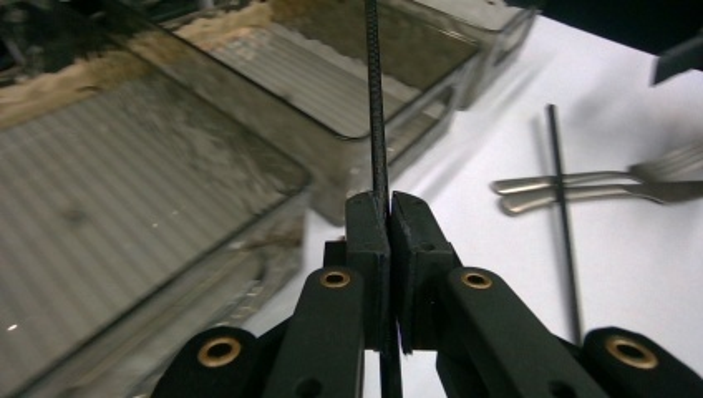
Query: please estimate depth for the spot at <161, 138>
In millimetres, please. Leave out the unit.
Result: 265
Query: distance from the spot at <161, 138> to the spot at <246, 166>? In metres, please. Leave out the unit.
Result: 0.107
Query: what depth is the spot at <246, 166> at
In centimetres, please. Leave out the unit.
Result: 20.2
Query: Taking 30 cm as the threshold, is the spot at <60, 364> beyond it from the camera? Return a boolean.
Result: false
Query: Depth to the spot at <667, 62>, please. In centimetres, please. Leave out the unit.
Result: 27.6
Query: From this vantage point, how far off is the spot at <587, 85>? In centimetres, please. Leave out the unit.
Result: 38.8
